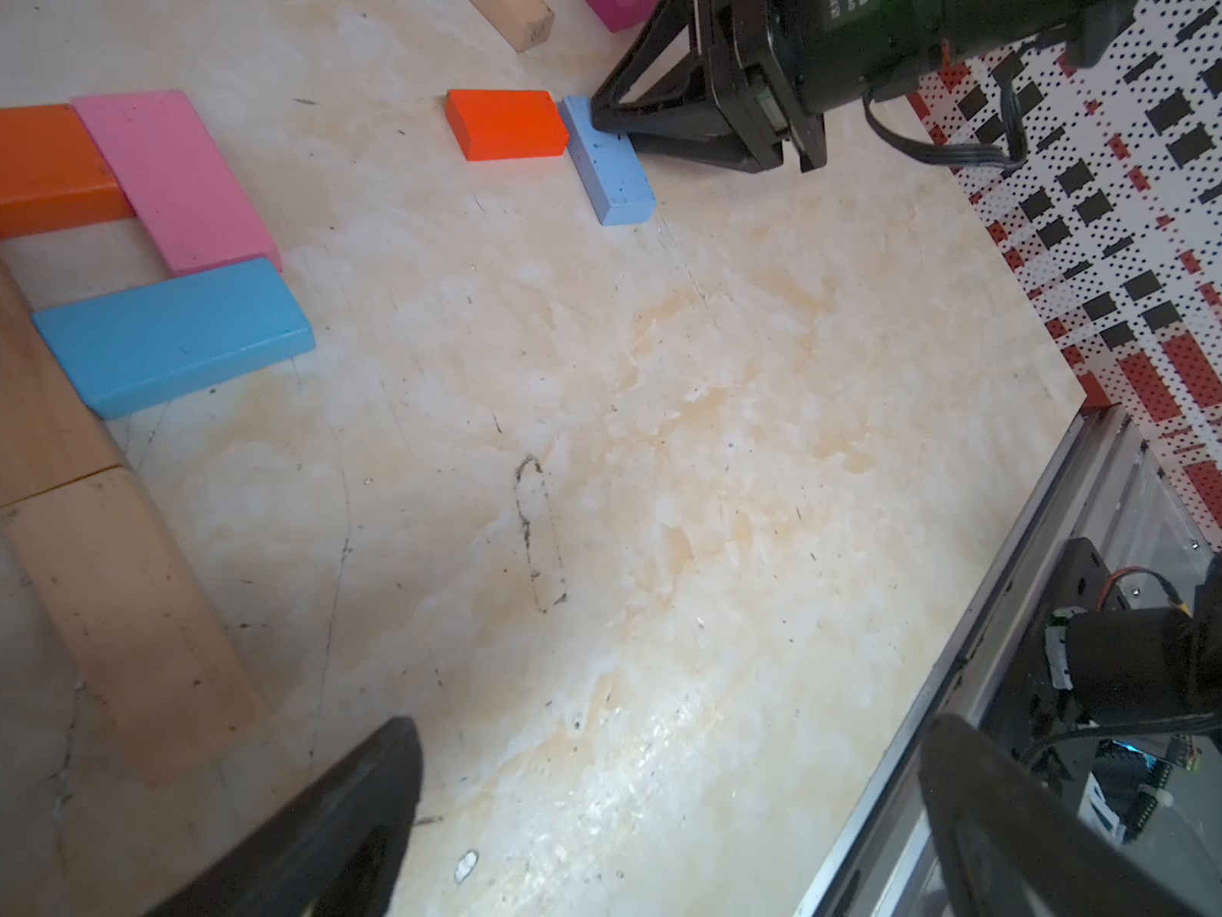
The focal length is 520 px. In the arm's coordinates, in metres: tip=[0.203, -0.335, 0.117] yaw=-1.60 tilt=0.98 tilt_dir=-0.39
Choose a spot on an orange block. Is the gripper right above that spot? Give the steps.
Orange block: at (506, 122)
Spot straight below the gripper: (533, 723)
Offset right in the picture: about -0.042 m
Offset up in the picture: about 0.234 m
Picture right, in the arm's axes = (cos(yaw), sin(yaw)) = (cos(-1.60), sin(-1.60)) = (-0.029, -1.000)
Picture up, in the arm's axes = (-sin(yaw), cos(yaw)) = (1.000, -0.029)
Move = offset right * picture right + offset up * picture up = -0.042 * (-0.029, -1.000) + 0.234 * (1.000, -0.029) = (0.235, 0.035) m
New position = tip + move = (0.203, -0.335) + (0.235, 0.035) = (0.438, -0.300) m
Length of the move = sqrt(0.235^2 + 0.035^2) = 0.238 m
Lined up (within 0.02 m)? 0.238 >= 0.02, so no
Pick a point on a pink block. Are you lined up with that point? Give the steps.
Pink block: at (170, 170)
Spot straight below the gripper: (533, 723)
Offset right in the picture: about -0.138 m
Offset up in the picture: about 0.153 m
Picture right, in the arm's axes = (cos(yaw), sin(yaw)) = (cos(-1.60), sin(-1.60)) = (-0.029, -1.000)
Picture up, in the arm's axes = (-sin(yaw), cos(yaw)) = (1.000, -0.029)
Move = offset right * picture right + offset up * picture up = -0.138 * (-0.029, -1.000) + 0.153 * (1.000, -0.029) = (0.157, 0.134) m
New position = tip + move = (0.203, -0.335) + (0.157, 0.134) = (0.360, -0.201) m
Length of the move = sqrt(0.157^2 + 0.134^2) = 0.206 m
Lined up (within 0.02 m)? 0.206 >= 0.02, so no
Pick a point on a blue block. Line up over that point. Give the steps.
Blue block: at (145, 345)
Spot straight below the gripper: (533, 723)
Offset right in the picture: about -0.127 m
Offset up in the picture: about 0.096 m
Picture right, in the arm's axes = (cos(yaw), sin(yaw)) = (cos(-1.60), sin(-1.60)) = (-0.029, -1.000)
Picture up, in the arm's axes = (-sin(yaw), cos(yaw)) = (1.000, -0.029)
Move = offset right * picture right + offset up * picture up = -0.127 * (-0.029, -1.000) + 0.096 * (1.000, -0.029) = (0.100, 0.124) m
New position = tip + move = (0.203, -0.335) + (0.100, 0.124) = (0.303, -0.211) m
Length of the move = sqrt(0.100^2 + 0.124^2) = 0.159 m
Lined up already (within 0.02 m)? 0.159 >= 0.02, so no
